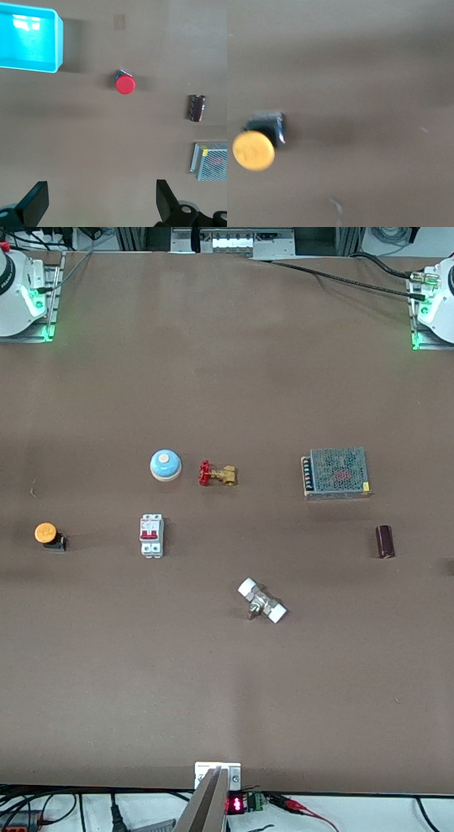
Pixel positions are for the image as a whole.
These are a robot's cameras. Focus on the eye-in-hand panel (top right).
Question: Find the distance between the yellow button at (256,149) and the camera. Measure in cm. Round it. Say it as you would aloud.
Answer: Thirty-five centimetres

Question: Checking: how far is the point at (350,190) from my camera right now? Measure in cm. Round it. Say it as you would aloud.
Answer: Forty-five centimetres

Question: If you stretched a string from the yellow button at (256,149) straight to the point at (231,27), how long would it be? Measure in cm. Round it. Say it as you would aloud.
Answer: Fourteen centimetres

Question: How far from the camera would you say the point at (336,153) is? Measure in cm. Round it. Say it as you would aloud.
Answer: Forty-three centimetres

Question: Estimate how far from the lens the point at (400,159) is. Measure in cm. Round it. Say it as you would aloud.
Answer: Forty-three centimetres

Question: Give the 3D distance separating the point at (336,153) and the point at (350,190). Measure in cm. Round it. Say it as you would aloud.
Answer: Five centimetres

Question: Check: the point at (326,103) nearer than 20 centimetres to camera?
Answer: No

